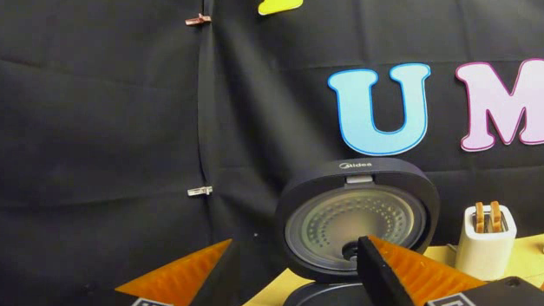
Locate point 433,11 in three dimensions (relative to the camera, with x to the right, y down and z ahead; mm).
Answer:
(529, -509, 683)

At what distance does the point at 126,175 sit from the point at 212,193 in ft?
1.273

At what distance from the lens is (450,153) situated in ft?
2.406

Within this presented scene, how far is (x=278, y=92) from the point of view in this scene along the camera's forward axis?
0.969 m

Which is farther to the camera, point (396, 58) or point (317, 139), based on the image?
point (317, 139)

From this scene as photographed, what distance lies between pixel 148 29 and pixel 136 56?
0.438 ft

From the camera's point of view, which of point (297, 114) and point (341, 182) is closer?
point (341, 182)

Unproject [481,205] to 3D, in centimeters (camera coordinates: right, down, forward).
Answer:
(49.5, 16.9, 52.6)

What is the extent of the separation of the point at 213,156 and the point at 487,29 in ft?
3.709

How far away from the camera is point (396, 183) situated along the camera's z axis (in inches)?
12.81

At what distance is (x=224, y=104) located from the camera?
106.9 cm

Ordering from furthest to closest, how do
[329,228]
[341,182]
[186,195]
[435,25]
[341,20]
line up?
[186,195]
[341,20]
[435,25]
[329,228]
[341,182]

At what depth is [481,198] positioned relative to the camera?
0.699 metres

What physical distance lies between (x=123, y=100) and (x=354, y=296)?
82.9 centimetres

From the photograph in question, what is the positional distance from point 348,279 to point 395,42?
2.566 feet

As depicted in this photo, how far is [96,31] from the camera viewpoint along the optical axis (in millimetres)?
644

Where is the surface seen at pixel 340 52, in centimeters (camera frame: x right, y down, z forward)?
(22.7, -37.7, 84.6)

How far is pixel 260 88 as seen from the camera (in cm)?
99.3

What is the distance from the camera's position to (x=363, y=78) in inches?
32.51

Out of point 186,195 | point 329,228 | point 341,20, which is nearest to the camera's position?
point 329,228

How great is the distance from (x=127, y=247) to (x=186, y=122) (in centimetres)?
55.0

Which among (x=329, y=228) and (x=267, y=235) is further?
(x=267, y=235)

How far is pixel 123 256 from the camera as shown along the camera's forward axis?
0.715 meters
